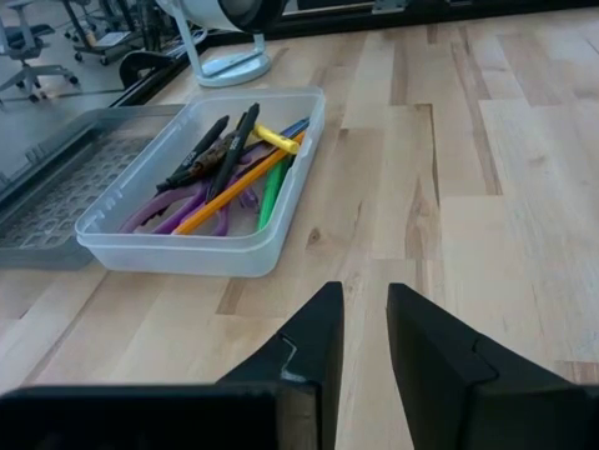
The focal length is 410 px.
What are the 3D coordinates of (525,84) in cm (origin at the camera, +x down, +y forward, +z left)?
(-14.1, 38.8, -22.7)

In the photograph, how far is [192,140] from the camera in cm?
38.6

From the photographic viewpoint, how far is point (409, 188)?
0.978ft

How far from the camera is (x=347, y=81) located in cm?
47.0

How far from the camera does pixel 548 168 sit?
11.23 inches

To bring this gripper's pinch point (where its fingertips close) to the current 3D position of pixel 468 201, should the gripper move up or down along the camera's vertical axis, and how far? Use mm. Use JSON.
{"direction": "up", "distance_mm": 36}

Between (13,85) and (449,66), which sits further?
(13,85)

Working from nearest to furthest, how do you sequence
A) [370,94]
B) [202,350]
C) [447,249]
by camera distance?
[202,350] < [447,249] < [370,94]

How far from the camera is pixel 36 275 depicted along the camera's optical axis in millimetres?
303

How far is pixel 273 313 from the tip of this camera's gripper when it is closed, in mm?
133

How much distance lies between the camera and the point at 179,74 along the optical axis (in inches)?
23.31

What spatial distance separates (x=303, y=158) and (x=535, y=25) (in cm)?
41.9

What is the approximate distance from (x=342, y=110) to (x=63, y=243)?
0.911ft

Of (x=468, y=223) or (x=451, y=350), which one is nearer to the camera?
(x=451, y=350)

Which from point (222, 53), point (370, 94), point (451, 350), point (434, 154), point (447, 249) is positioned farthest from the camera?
point (222, 53)

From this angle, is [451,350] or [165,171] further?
[165,171]

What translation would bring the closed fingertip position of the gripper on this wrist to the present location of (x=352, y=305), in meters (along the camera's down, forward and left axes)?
(0.025, 0.119, -0.012)

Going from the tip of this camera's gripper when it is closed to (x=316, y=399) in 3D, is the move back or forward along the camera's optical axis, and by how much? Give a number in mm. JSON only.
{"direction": "back", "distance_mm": 56}

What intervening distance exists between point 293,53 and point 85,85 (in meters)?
3.284

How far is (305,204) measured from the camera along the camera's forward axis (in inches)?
12.09

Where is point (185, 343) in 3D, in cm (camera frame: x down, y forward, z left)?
(6.6, 23.0, 6.3)

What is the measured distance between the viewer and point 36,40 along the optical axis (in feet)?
10.397

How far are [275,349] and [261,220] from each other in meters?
0.220

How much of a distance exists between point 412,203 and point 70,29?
4258mm

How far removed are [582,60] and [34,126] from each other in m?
3.194

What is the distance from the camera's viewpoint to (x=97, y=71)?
348.1 centimetres

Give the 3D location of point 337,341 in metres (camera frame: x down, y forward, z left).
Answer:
(0.022, 0.076, -0.007)
